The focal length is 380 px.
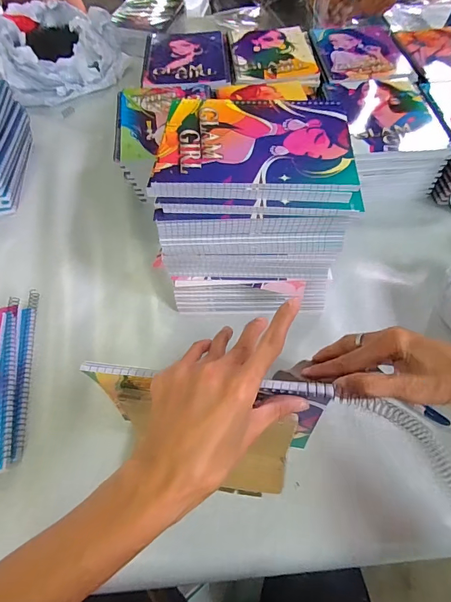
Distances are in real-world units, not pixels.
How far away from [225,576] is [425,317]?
385 millimetres

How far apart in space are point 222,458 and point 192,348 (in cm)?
9.7

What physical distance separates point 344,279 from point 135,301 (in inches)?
11.80

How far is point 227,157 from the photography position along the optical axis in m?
0.382

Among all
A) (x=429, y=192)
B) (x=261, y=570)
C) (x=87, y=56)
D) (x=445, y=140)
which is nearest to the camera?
(x=261, y=570)

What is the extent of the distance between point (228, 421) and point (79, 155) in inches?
25.75

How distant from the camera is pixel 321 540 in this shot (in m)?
0.370

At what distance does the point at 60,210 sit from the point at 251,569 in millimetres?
564

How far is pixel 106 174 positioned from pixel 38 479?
496 millimetres

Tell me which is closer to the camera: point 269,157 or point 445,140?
point 269,157

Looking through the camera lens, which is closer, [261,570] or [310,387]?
[310,387]

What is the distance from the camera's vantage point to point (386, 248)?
1.863 ft

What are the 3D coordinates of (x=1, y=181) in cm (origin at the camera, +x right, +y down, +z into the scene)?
(-36.2, -19.3, 60.7)

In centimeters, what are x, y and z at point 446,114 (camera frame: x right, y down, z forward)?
(34.9, -29.5, 59.4)

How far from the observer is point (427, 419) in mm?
420

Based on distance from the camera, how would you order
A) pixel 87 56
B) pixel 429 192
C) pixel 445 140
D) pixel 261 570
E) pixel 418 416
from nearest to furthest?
pixel 261 570 < pixel 418 416 < pixel 445 140 < pixel 429 192 < pixel 87 56

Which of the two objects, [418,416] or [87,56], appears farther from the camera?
[87,56]

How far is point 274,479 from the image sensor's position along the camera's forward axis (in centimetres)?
38.5

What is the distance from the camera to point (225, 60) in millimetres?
708

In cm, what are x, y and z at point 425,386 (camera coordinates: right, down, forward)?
(14.9, 6.4, 28.0)

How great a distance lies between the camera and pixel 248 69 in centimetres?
68.9

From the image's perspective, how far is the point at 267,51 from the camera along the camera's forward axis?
731 mm

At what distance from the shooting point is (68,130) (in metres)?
0.758
